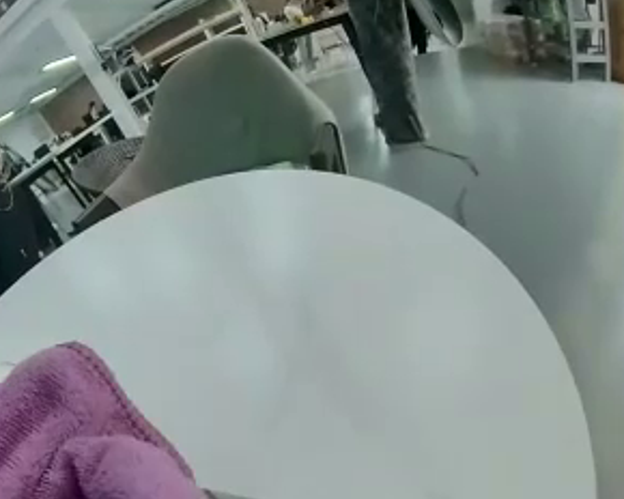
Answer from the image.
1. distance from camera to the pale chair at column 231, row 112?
I'd say 26.5 inches.
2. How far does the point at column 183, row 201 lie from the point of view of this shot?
About 12.5 inches from the camera.
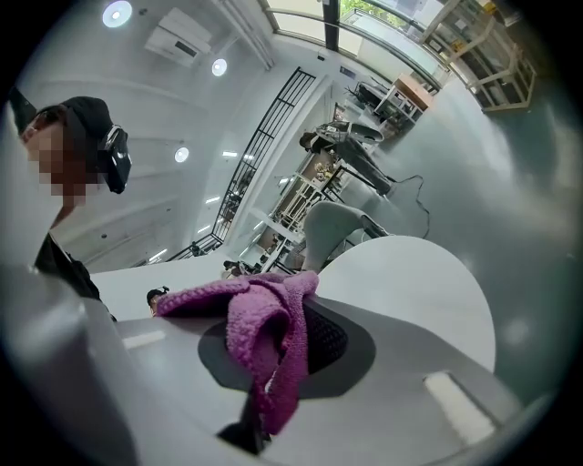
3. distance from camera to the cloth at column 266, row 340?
I'd say 2.7 inches.
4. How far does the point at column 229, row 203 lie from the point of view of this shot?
About 210.5 inches from the camera.
